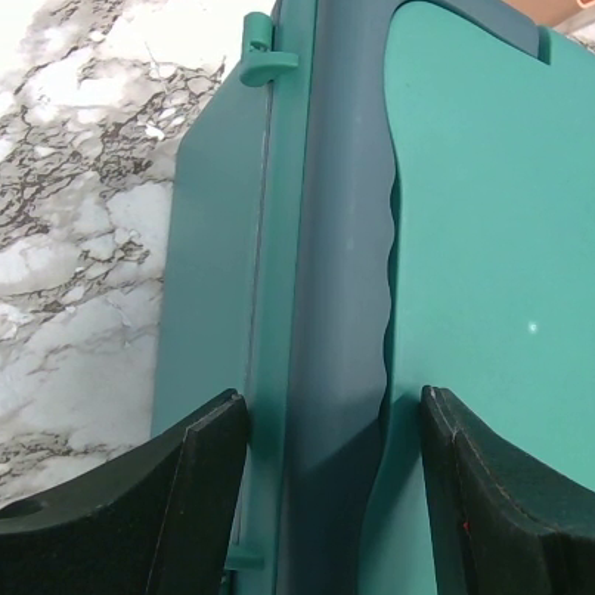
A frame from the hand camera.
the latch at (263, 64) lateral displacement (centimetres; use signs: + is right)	-1.8
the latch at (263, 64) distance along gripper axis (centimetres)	7.0
